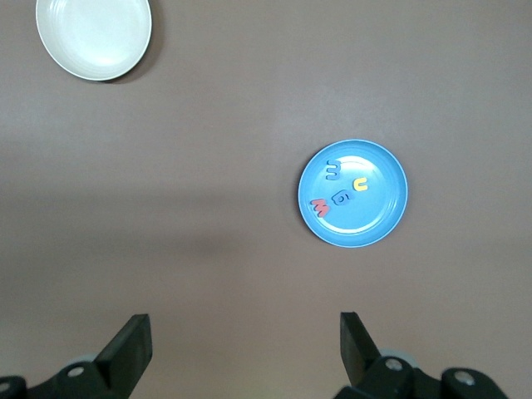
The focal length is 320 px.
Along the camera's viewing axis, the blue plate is 60 cm out.
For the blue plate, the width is 20 cm.
